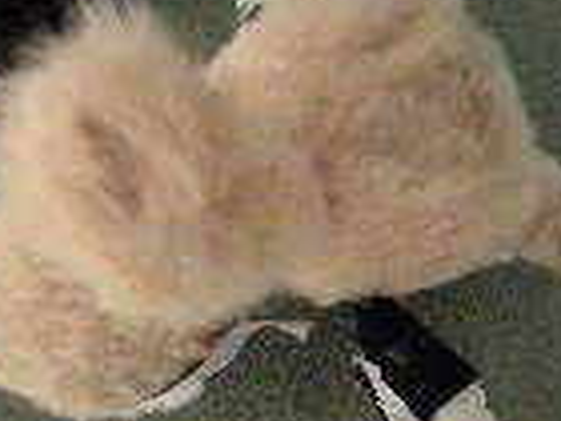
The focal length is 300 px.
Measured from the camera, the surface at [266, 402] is 0.114 m away.
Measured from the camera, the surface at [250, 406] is 0.114 m away.
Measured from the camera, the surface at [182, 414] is 0.110 m away.
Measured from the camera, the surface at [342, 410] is 0.117 m away.
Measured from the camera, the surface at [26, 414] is 0.101 m away.
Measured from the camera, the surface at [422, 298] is 0.127 m away.
